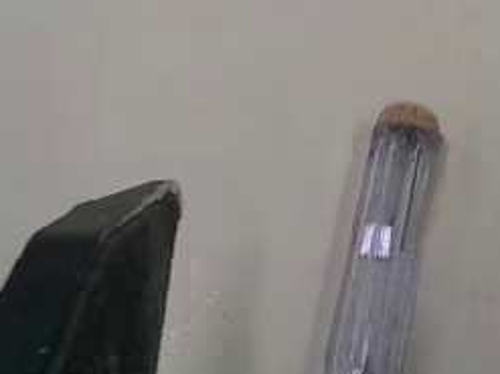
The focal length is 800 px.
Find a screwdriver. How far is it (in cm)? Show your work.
Position in the image: (403, 160)
Edge pixels: (326, 352), (402, 368)
Size in the image = sqrt((402 - 326)^2 + (368 - 352)^2) = 78 px
True size: about 1.4 cm
Distance = focal length * true size / size in the image = 800 * 1.4 / 78 = 14.4 cm
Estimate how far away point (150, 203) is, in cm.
9.0
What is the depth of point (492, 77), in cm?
16.8
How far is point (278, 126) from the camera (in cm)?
15.6
